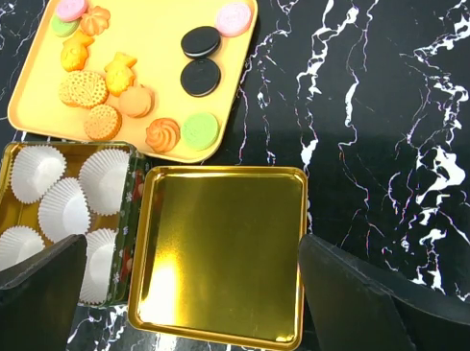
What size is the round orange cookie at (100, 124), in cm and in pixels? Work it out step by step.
True size ≈ 4.5 cm
Opposite edges: (89, 136), (115, 110)
Size in pixels = sqrt((115 - 89)^2 + (136 - 110)^2) = 37 px
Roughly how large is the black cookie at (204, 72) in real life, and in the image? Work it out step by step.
True size ≈ 4.6 cm
Opposite edges: (186, 91), (215, 62)
Size in pixels = sqrt((215 - 186)^2 + (91 - 62)^2) = 41 px
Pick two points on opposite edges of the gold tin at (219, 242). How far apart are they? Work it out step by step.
True size ≈ 17.6 cm
Opposite edges: (214, 340), (223, 167)
Size in pixels = sqrt((223 - 214)^2 + (340 - 167)^2) = 173 px
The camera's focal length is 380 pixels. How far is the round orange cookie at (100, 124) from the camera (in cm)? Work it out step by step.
Depth = focal length * true size / size in pixels = 380 * 4.5 / 37 = 46.2 cm
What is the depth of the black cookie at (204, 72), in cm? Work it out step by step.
Depth = focal length * true size / size in pixels = 380 * 4.6 / 41 = 42.6 cm
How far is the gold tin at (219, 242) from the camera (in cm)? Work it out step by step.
Depth = focal length * true size / size in pixels = 380 * 17.6 / 173 = 38.7 cm
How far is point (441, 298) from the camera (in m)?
0.084
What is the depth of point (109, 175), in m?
0.414
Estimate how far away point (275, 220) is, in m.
0.377
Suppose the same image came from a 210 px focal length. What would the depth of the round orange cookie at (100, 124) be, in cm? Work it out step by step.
Depth = focal length * true size / size in pixels = 210 * 4.5 / 37 = 25.5 cm
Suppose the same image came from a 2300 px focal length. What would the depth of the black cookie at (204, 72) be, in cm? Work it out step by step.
Depth = focal length * true size / size in pixels = 2300 * 4.6 / 41 = 258.0 cm
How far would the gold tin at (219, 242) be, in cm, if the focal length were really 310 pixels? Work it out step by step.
Depth = focal length * true size / size in pixels = 310 * 17.6 / 173 = 31.5 cm
